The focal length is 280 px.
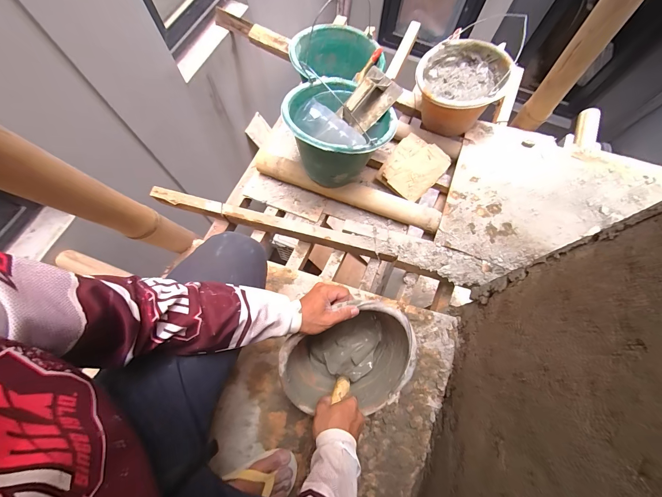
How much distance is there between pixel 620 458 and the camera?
248 millimetres

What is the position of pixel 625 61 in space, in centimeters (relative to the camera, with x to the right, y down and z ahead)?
(167.9, -106.8, 161.2)

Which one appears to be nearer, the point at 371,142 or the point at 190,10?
the point at 371,142

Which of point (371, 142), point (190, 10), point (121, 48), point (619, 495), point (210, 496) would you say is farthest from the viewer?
point (190, 10)

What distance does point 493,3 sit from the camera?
1609 millimetres

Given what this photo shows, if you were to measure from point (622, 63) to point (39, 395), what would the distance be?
2651mm

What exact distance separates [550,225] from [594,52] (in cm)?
40.6

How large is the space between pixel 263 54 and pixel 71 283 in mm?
1269

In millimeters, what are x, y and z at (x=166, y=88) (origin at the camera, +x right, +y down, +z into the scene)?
(-608, -592, 1043)

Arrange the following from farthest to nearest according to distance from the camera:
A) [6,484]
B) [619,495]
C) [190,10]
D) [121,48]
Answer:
[190,10], [121,48], [619,495], [6,484]

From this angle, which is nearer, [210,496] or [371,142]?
[210,496]

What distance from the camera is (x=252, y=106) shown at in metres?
1.508

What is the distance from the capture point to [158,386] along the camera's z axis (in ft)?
1.322

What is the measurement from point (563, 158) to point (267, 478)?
1109mm

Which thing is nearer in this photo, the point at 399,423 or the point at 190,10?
the point at 399,423

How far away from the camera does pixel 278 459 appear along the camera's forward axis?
0.601m

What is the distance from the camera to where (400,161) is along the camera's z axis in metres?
0.827

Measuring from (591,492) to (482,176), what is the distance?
713 mm

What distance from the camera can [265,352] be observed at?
0.703 metres

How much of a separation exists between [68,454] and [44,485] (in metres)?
0.031

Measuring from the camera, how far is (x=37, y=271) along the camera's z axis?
267 mm

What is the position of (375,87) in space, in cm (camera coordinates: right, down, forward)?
(10.5, -37.9, 66.6)

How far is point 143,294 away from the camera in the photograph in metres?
0.356
